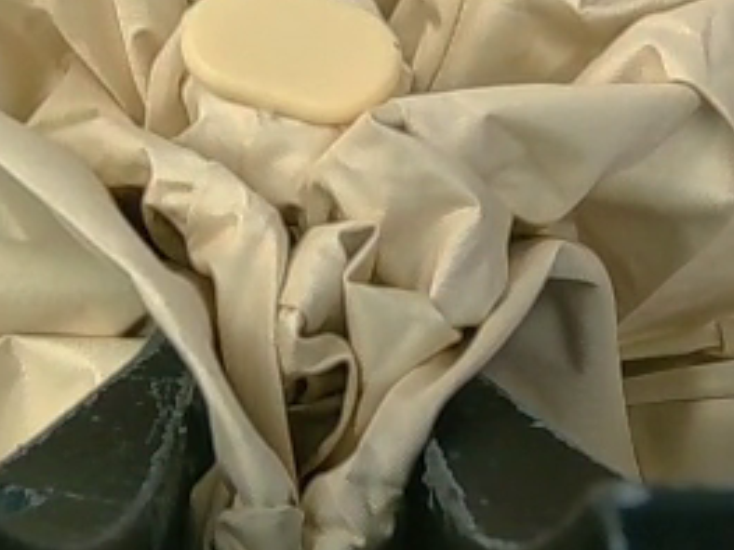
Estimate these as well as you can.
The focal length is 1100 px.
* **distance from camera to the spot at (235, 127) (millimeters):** 107
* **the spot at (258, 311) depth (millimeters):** 97
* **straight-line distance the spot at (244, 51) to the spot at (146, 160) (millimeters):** 15
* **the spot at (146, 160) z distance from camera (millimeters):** 109
